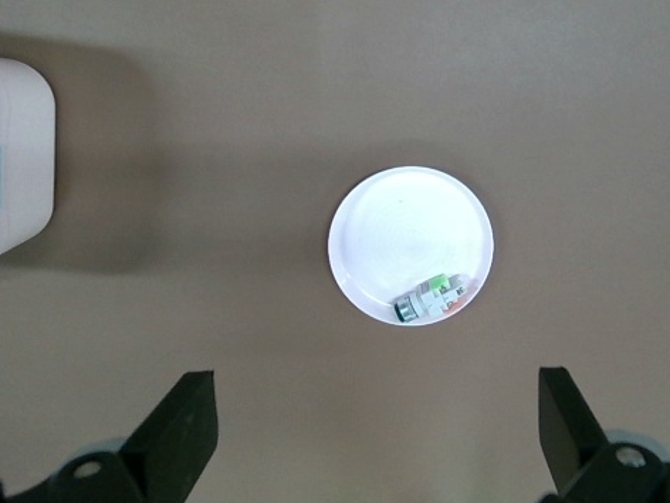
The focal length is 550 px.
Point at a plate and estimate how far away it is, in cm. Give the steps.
Position in the image: (412, 226)
Opposite edges: (328, 246), (493, 246)
Apparent size = 493 - 328 = 165 px
Physical size ~ 18.6 cm
Distance from the camera = focal length * physical size / apparent size = 550 * 18.6 / 165 = 62.0 cm
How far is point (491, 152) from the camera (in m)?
0.617
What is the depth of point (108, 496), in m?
0.096
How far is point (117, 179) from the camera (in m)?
0.610
